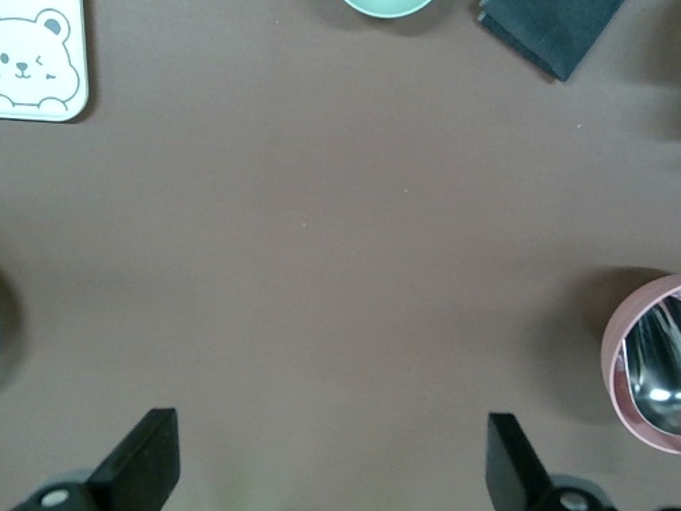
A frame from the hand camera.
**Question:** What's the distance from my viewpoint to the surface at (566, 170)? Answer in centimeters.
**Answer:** 55.0 centimeters, roughly.

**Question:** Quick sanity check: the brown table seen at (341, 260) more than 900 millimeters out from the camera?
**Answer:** no

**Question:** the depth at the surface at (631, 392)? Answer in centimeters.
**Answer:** The depth is 53.9 centimeters.

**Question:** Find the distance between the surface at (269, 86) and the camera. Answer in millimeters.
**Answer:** The depth is 546 millimeters.

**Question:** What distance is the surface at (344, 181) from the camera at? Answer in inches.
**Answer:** About 22.4 inches.

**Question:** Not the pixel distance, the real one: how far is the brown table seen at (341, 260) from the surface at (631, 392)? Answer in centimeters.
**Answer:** I'd say 33.8 centimeters.

